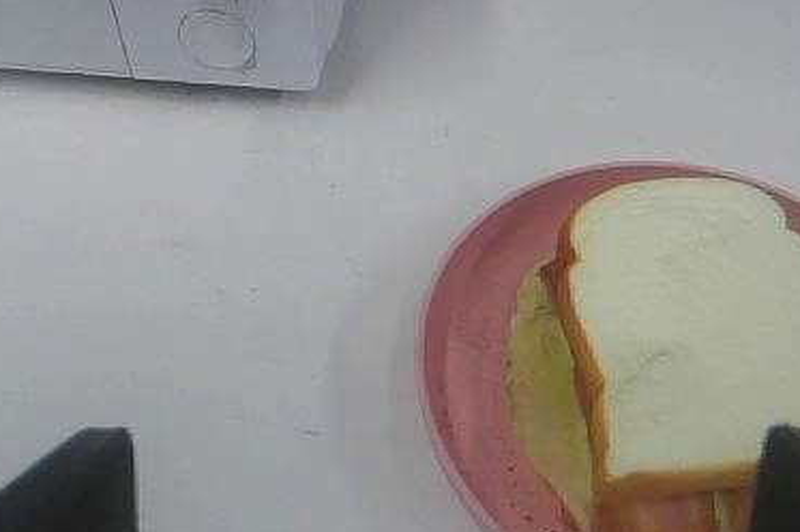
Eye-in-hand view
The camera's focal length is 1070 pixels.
- the round button located at (213, 37) width (real): 0.035 m
- the round button located at (213, 37) to the pink plate located at (464, 342) dist: 0.190 m
- the pink plate located at (464, 342) distance from viewpoint: 0.440 m
